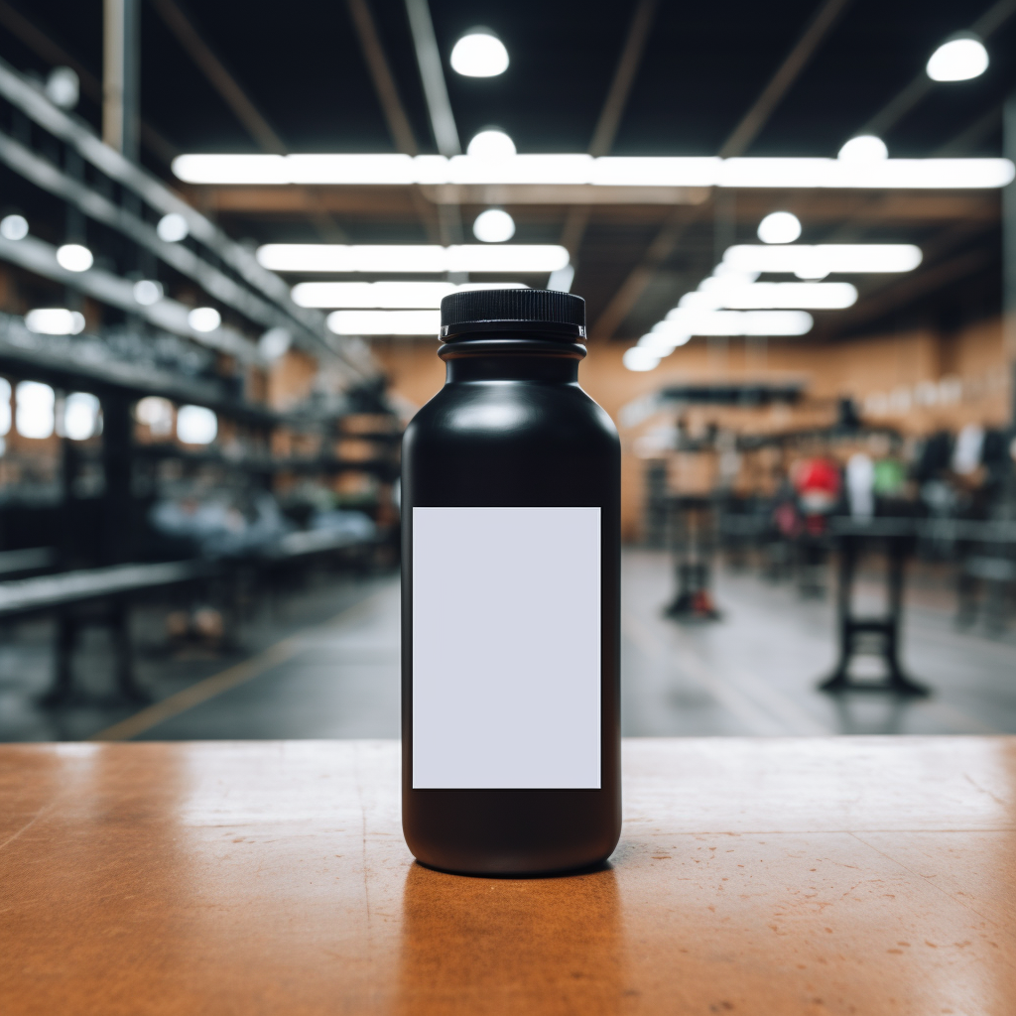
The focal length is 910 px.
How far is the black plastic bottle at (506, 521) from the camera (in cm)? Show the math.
Opposite edges: (513, 289), (509, 874)
Actual size ≈ 25.1 cm
Size in the image = sqrt((513 - 509)^2 + (874 - 289)^2) = 585 px
Distance from the camera = focal length * actual size / size in the image = 910 * 25.1 / 585 = 39.0 cm
